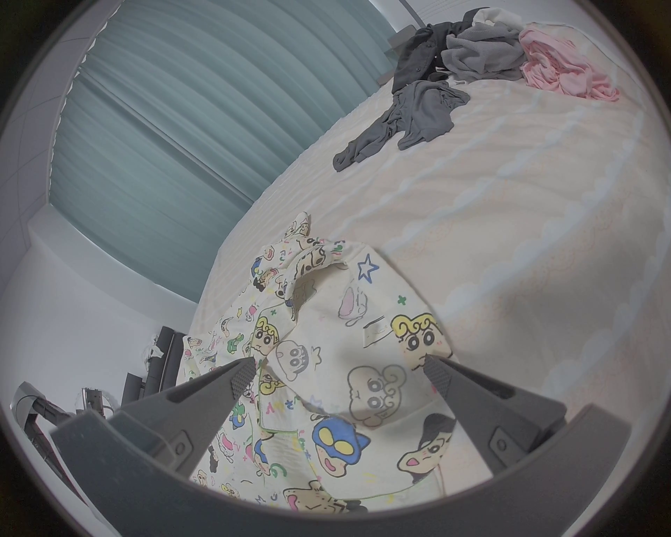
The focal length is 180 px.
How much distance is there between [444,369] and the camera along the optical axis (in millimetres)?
69

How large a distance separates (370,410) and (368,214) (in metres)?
0.204

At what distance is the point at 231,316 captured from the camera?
373mm

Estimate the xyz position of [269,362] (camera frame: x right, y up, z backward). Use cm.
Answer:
(-7.9, -11.2, -19.6)

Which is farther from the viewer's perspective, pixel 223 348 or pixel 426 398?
pixel 223 348

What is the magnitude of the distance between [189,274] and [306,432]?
7.561 ft

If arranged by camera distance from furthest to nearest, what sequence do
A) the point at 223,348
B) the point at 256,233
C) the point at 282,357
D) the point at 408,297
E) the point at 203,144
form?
the point at 203,144, the point at 256,233, the point at 223,348, the point at 282,357, the point at 408,297

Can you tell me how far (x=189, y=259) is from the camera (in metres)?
1.606

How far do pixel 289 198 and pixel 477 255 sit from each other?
54.1 centimetres

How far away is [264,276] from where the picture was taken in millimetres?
304

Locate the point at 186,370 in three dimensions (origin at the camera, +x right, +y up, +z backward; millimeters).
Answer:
(-373, -253, -337)

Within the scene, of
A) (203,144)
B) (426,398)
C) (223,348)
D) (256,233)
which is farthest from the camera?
(203,144)

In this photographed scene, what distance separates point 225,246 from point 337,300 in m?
1.120

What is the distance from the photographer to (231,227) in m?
1.492

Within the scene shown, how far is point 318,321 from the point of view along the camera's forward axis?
166mm

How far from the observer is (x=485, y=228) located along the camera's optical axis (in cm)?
11.6

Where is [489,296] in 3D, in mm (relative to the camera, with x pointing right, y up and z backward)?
(101, -18, -96)

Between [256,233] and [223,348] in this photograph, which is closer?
[223,348]

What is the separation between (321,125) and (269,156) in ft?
1.443

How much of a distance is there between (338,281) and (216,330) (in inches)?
15.67

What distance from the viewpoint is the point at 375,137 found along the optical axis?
30.5 centimetres

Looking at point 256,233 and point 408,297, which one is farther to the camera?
point 256,233

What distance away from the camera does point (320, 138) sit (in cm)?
81.6
